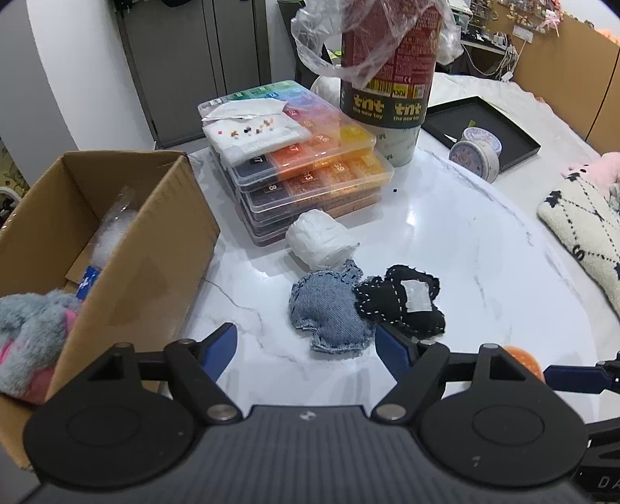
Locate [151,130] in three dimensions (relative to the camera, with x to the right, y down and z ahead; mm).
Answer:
(-969, -800, 1484)

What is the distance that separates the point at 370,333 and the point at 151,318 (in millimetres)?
139

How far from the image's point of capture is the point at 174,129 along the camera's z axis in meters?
1.556

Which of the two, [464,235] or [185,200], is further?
[464,235]

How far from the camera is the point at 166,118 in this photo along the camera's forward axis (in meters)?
1.471

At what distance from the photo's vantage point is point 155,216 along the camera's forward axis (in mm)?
140

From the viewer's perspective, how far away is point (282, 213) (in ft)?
0.738

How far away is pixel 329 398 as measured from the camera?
17.0cm

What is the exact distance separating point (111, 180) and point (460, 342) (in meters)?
0.305

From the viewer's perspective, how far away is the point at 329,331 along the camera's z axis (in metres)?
0.183

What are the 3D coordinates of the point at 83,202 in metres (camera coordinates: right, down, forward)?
(-0.222, -0.056, 0.220)

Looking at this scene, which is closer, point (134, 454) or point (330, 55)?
point (134, 454)

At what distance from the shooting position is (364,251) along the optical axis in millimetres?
239

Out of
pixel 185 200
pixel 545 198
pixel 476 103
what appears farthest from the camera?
pixel 476 103

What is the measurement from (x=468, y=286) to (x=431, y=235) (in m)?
0.060

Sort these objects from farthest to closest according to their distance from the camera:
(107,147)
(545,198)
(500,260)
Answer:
(107,147)
(545,198)
(500,260)

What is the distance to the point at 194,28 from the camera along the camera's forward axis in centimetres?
108.6

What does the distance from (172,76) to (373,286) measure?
171.7cm

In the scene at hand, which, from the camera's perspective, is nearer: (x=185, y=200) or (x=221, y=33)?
(x=185, y=200)

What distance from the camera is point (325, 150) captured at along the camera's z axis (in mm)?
225

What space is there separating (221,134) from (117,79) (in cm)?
131.2

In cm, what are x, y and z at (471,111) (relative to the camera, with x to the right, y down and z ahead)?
(65.0, -58.2, 88.9)

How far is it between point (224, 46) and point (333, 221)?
161.1 cm
